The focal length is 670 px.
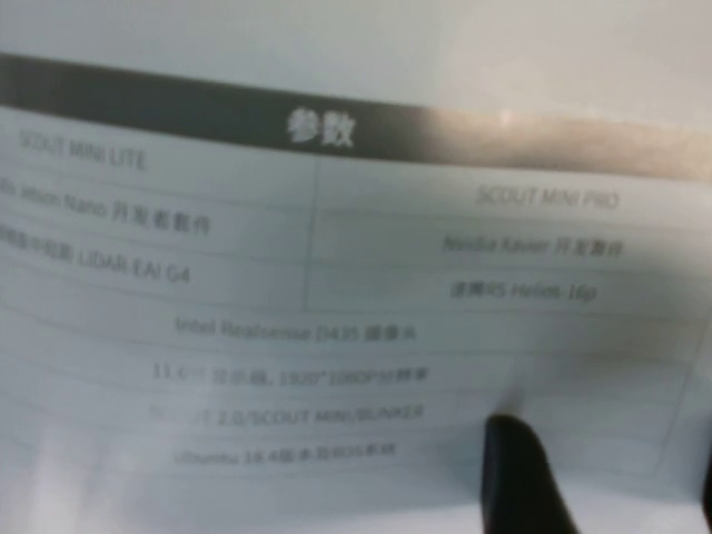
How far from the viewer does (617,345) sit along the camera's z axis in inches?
4.50

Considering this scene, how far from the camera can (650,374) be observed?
0.12 meters

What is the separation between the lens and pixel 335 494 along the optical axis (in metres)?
0.12

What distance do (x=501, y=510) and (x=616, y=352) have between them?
0.04 m

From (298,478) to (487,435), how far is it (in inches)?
1.34

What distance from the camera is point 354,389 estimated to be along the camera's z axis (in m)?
0.11

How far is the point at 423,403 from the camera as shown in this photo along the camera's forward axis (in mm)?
116

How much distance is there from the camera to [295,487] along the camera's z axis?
0.391 feet

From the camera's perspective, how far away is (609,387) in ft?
0.38

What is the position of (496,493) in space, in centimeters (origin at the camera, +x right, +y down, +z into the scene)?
(1.9, 2.8, 9.0)

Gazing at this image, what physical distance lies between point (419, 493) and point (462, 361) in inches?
1.03

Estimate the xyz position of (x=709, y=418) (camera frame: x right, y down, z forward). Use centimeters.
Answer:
(6.2, 2.4, 11.9)

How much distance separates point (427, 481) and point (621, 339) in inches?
1.63

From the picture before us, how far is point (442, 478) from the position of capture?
0.12 meters
